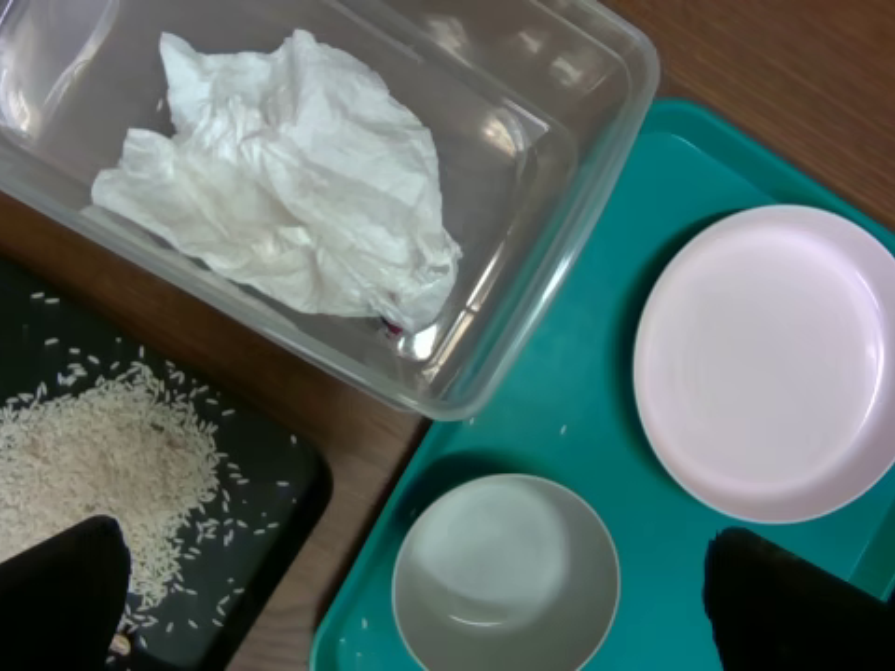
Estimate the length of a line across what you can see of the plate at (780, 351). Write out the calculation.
Actual size ~ 19.2 cm
Opposite edges: (781, 205), (781, 522)
Apparent size = 522 - 205 = 317 px
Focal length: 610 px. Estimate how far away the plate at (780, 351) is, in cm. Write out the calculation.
Depth = focal length * actual size / apparent size = 610 * 19.2 / 317 = 36.9 cm
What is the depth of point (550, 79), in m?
0.310
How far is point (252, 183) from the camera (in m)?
0.297
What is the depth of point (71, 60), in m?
0.324
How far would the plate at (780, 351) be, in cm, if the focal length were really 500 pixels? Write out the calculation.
Depth = focal length * actual size / apparent size = 500 * 19.2 / 317 = 30.3 cm
